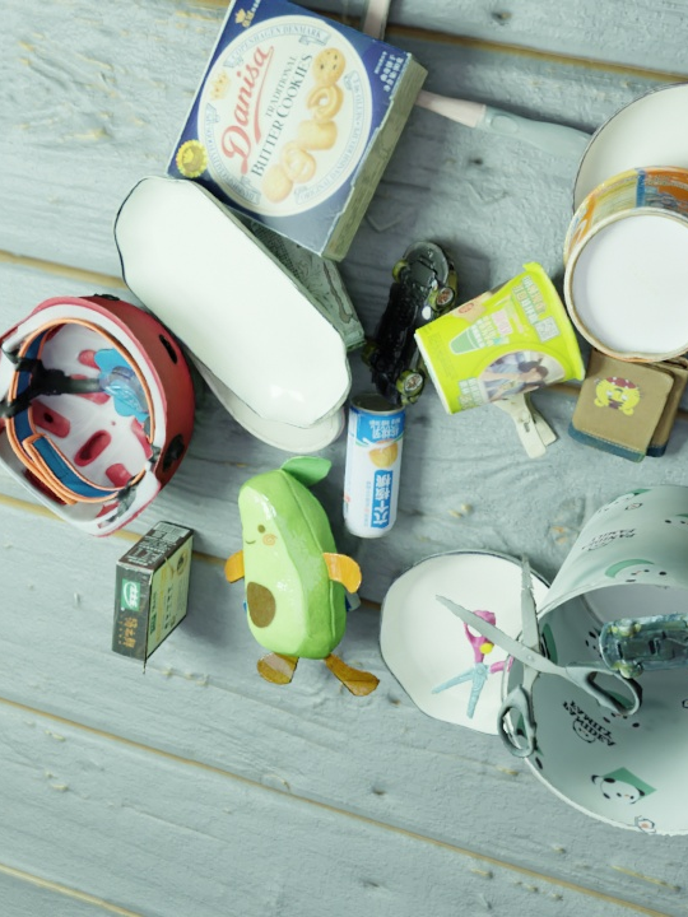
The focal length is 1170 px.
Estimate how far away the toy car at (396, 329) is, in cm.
107.8
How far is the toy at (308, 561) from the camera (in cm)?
116.8
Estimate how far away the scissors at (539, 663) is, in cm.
90.6
